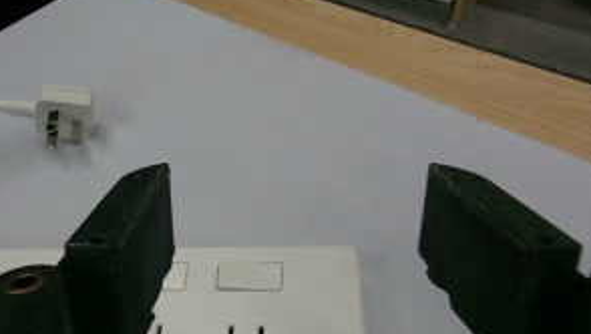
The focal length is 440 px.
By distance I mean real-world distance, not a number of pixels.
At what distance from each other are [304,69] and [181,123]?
0.328 ft

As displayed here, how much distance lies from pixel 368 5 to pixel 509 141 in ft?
4.126

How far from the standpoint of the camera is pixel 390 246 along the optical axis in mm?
231

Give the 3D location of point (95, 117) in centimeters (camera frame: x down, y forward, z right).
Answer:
(-3.6, 30.8, -14.6)

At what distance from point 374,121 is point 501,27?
128.7 cm

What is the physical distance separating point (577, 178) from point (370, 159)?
112 millimetres

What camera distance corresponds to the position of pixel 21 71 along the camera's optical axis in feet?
1.154

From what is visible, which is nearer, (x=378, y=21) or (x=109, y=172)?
(x=109, y=172)

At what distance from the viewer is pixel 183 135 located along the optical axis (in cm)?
29.0

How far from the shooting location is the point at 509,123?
1.012 ft

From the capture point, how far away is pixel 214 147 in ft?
0.925

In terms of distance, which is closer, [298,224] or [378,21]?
[298,224]

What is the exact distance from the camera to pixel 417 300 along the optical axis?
21.2 centimetres

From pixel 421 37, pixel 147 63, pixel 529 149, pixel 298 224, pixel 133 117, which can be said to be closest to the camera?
pixel 298 224

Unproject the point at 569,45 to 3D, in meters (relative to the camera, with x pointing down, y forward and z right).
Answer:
(-0.346, 1.300, 0.775)

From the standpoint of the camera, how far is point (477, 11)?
1.431 m

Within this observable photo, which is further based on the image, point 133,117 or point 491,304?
point 133,117

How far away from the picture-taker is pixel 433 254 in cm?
9.6

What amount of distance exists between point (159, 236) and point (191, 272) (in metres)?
0.119

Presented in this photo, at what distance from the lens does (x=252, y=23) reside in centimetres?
40.7

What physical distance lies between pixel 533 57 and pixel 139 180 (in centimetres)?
141.1

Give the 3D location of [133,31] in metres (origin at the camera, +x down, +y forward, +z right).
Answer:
(-0.121, 0.377, -0.144)

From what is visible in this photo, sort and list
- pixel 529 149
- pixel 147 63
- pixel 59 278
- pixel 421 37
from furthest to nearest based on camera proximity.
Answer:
1. pixel 421 37
2. pixel 147 63
3. pixel 529 149
4. pixel 59 278
